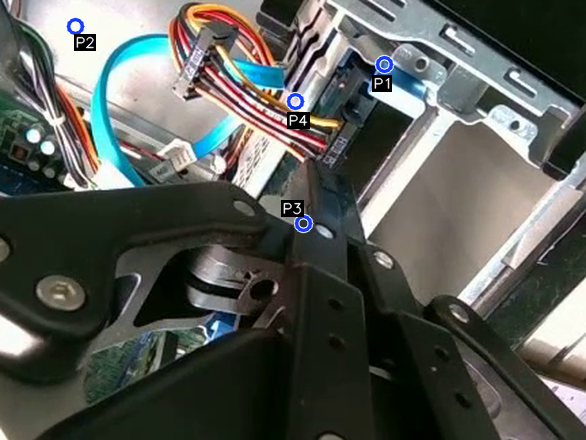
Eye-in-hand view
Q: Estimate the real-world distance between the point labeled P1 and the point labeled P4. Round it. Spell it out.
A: three centimetres
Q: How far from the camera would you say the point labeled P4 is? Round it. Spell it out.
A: seventeen centimetres
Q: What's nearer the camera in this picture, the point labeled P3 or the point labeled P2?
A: the point labeled P3
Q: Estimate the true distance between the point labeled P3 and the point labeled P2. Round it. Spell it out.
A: twenty-three centimetres
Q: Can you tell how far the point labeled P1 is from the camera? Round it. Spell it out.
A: fifteen centimetres
